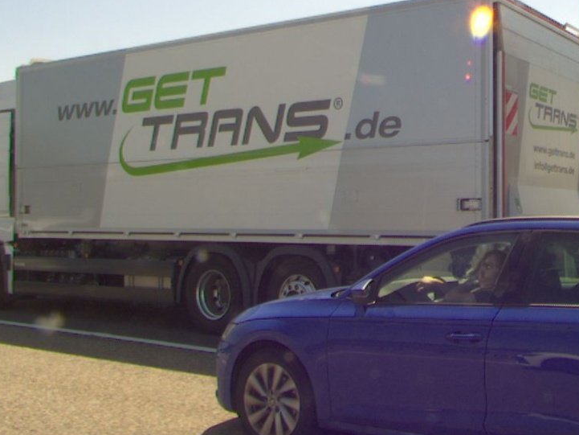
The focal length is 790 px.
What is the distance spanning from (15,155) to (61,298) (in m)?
2.90

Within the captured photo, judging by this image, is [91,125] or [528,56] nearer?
[528,56]

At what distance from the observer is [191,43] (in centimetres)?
1038

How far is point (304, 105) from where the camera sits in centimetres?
917

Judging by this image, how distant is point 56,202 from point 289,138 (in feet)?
14.9

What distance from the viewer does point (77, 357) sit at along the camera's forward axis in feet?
29.0

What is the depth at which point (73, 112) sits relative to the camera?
39.4 ft

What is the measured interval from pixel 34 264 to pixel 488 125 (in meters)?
7.80

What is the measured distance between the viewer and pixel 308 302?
5.03 metres

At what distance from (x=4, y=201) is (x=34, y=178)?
0.89 m

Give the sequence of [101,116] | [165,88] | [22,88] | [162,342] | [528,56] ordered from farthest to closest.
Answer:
[22,88]
[101,116]
[165,88]
[162,342]
[528,56]

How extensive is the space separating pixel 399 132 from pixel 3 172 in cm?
748

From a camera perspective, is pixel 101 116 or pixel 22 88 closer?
pixel 101 116

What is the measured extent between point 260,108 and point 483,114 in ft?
9.86

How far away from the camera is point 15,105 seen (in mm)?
13268

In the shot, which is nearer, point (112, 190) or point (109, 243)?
point (112, 190)

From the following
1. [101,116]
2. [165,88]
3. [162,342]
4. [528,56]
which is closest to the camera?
[528,56]

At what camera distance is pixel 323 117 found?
8.95 m

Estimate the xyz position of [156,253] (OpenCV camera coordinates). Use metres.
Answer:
(-1.77, 0.48, 11.57)

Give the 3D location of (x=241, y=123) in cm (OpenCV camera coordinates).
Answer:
(-54, -110, 986)

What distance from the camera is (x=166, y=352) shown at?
9.05 m

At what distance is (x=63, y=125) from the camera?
12.3m

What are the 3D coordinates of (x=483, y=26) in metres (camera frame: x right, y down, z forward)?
(1.91, -1.80, 7.54)
